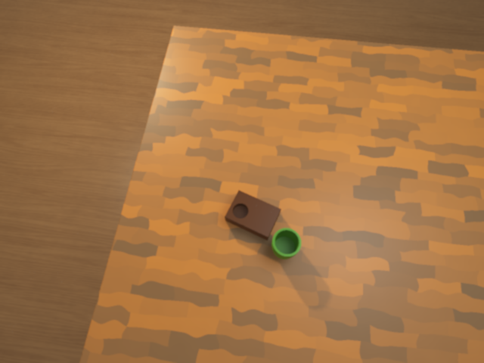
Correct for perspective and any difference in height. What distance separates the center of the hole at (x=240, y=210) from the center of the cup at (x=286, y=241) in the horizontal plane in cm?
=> around 10 cm
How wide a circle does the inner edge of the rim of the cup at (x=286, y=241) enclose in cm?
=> around 4 cm
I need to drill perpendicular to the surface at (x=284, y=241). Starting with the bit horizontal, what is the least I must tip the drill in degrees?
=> around 89 deg
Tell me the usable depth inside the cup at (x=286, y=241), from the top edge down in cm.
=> around 4 cm
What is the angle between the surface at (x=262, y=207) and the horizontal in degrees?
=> around 0 deg
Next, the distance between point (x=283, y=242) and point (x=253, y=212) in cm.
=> around 8 cm
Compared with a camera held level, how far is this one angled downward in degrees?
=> around 67 deg
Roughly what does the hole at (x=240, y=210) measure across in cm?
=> around 3 cm
